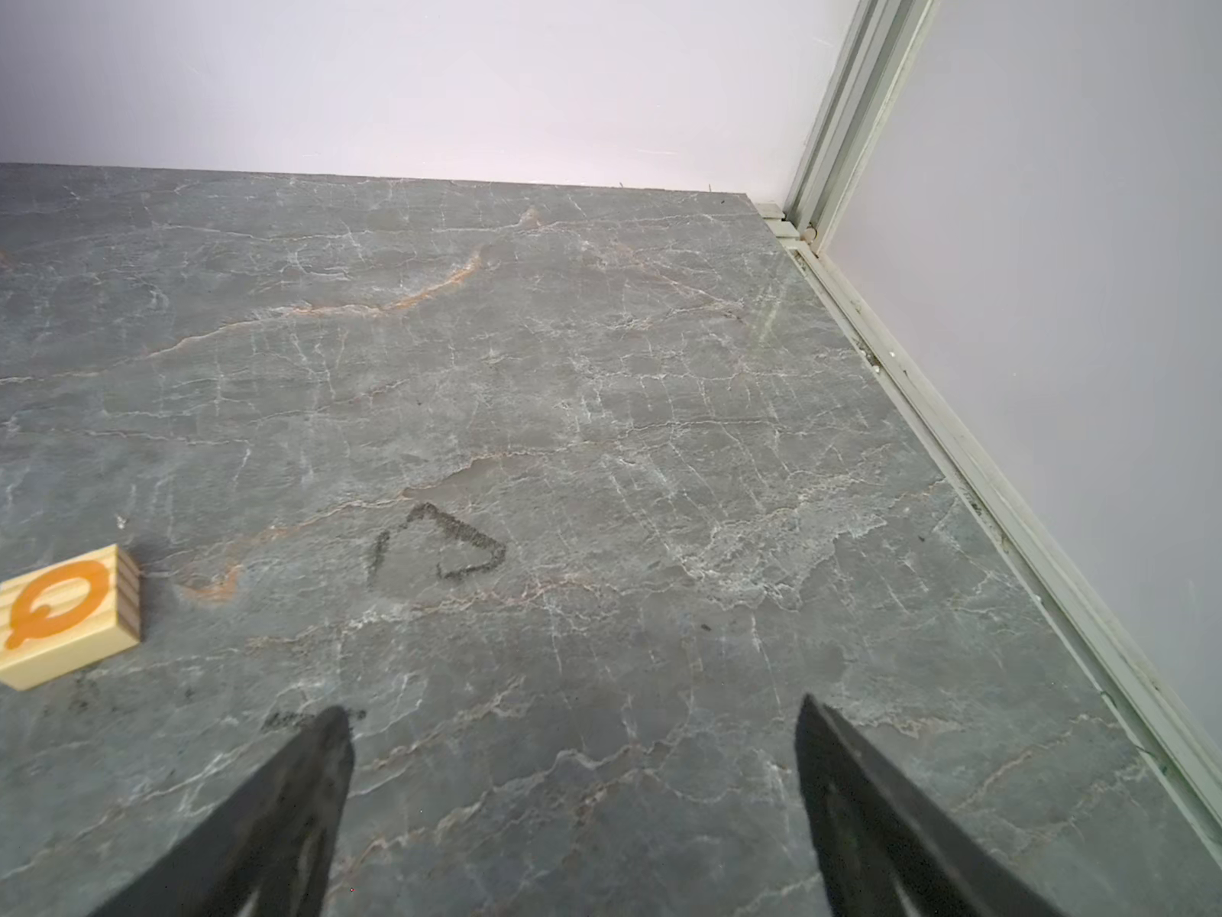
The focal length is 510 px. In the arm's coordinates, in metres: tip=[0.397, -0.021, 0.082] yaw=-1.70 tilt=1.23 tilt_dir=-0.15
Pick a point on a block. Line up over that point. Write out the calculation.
Block: at (66, 619)
Spot straight below the gripper: (557, 820)
Error right in the image ~ -0.148 m
Error up in the image ~ 0.040 m
Image right, in the arm's axes = (cos(yaw), sin(yaw)) = (cos(-1.70), sin(-1.70)) = (-0.129, -0.992)
Image up, in the arm's axes = (-sin(yaw), cos(yaw)) = (0.992, -0.129)
Move = error right * image right + error up * image up = -0.148 * (-0.129, -0.992) + 0.040 * (0.992, -0.129) = (0.059, 0.142) m
Target = tip + move = (0.397, -0.021) + (0.059, 0.142) = (0.456, 0.121) m
Distance to move = sqrt(0.059**2 + 0.142**2) = 0.154 m
Lined up before the move (within 0.02 m)? 0.154 >= 0.02, so no
